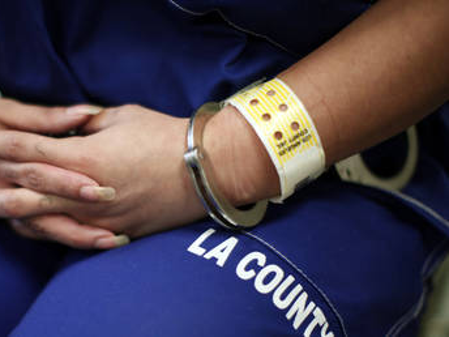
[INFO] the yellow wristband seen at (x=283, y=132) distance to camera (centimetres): 37
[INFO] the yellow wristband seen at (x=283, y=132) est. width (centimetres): 3
